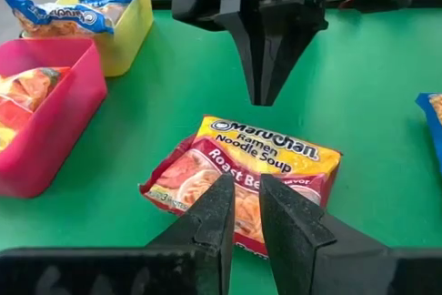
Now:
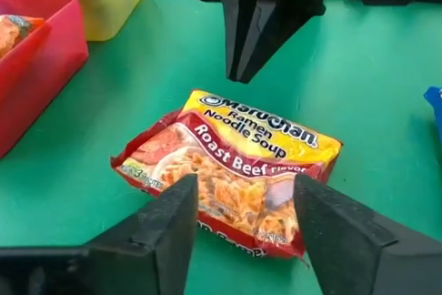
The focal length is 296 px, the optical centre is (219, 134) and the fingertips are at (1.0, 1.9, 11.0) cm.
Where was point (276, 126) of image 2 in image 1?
[281, 143]
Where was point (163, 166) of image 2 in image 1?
[184, 189]
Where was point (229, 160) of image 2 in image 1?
[241, 179]
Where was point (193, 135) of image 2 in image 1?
[208, 159]
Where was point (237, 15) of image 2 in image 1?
[250, 49]
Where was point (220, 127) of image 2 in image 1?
[231, 150]
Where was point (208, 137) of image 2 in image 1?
[221, 159]
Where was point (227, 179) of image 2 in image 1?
[241, 196]
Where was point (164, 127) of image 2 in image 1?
[181, 153]
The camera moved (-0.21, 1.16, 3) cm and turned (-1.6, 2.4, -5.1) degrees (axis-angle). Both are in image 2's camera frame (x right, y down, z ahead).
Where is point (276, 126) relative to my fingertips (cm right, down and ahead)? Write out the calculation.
Match in image 1: (281, 143)
Lens distortion: small
Without the rotation = (281, 143) rotated by (1.6, -2.4, 5.1) degrees = (267, 140)
Parallax in y = 140 - 126 = 14 px
Pixels from centre = 140 - 134 = 6 px
Depth = (focal length * move down - pixels from centre * move ahead) / parallax = (296 * 1.16 - 6 * 3) / 14 = (343.36 - 18) / 14 = 325.36 / 14 = 23.2 cm
Right of the camera = (x - centre x) * depth / focal length = (276 - 219) * 23.2 / 296 = 4.5 cm
Down from the camera = (y - centre y) * depth / focal length = (126 - 134) * 23.2 / 296 = -0.6 cm
From the fingertips = (right, down, depth) - fingertips = (4.5, -0.6, 23.2) - (1.0, 1.9, 11.0) = (3.5, -2.5, 12.2) cm
If I closed now, would that point be between the fingertips? no
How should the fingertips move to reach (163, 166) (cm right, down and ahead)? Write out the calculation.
Match in image 1: (184, 189)
Lens distortion: small
Without the rotation = (184, 189) rotated by (1.6, -2.4, 5.1) degrees = (167, 177)
Parallax in y = 177 - 166 = 11 px
Pixels from centre = 177 - 134 = 43 px
Depth = (focal length * move down - pixels from centre * move ahead) / parallax = (296 * 1.16 - 43 * 3) / 11 = (343.36 - 129) / 11 = 214.36 / 11 = 19.5 cm
Right of the camera = (x - centre x) * depth / focal length = (163 - 219) * 19.5 / 296 = -3.7 cm
Down from the camera = (y - centre y) * depth / focal length = (166 - 134) * 19.5 / 296 = 2.1 cm
From the fingertips = (right, down, depth) - fingertips = (-3.7, 2.1, 19.5) - (1.0, 1.9, 11.0) = (-4.7, 0.2, 8.5) cm
If I closed now, would that point be between the fingertips? no
